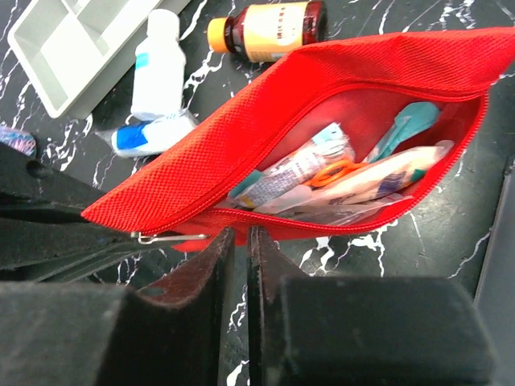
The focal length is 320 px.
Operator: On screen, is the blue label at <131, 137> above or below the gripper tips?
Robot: Above
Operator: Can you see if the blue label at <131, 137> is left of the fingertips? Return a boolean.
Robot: True
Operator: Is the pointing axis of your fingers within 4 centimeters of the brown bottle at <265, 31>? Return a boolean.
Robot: True
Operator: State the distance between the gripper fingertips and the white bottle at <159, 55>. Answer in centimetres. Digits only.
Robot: 21.5
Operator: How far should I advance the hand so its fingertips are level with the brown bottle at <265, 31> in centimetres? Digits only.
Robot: 17.5
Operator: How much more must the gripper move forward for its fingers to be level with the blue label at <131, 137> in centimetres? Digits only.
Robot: 15.4
